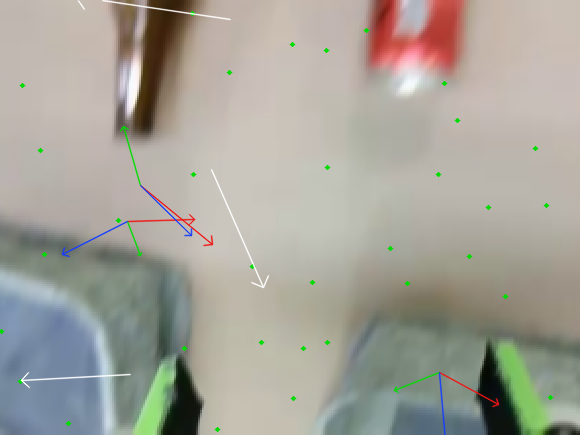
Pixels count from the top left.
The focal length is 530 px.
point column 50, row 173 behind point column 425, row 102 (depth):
6.9 cm
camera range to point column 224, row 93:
33.9 cm
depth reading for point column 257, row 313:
34.5 cm
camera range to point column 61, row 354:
38.1 cm
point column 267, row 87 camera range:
33.1 cm
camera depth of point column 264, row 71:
33.1 cm
